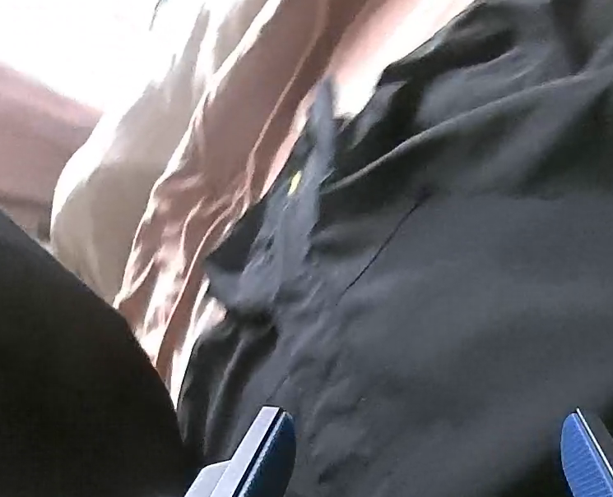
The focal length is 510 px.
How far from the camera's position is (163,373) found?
689 millimetres

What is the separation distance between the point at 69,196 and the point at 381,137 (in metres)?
0.855

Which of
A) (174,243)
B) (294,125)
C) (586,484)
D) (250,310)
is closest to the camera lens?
(586,484)

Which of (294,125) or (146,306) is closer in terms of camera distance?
(294,125)

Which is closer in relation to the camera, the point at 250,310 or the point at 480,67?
the point at 480,67

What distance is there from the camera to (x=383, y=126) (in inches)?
12.67

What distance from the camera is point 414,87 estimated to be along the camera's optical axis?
0.309 meters

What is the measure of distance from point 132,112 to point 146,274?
352 millimetres

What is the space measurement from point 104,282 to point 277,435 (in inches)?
38.27

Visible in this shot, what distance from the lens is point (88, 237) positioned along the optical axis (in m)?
0.973

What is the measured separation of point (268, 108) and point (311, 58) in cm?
8.3

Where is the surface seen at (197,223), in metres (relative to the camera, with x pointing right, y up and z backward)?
(-0.147, 0.034, -0.691)

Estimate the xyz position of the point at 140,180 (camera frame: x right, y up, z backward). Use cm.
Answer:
(-31.3, 12.8, -93.1)

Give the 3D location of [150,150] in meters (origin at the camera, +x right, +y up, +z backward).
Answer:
(-0.296, 0.182, -0.933)

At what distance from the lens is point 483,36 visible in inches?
10.40

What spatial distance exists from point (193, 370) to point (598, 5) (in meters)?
0.455

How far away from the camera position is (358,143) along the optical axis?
33.7cm

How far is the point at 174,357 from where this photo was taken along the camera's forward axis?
67.8 centimetres

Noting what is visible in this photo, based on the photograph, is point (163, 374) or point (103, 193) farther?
point (103, 193)

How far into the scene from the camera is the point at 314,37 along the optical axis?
21.72 inches

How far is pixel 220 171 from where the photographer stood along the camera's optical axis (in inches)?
26.31

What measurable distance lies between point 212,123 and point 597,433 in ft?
2.079

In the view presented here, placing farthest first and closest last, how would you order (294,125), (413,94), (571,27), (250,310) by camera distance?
(294,125)
(250,310)
(413,94)
(571,27)
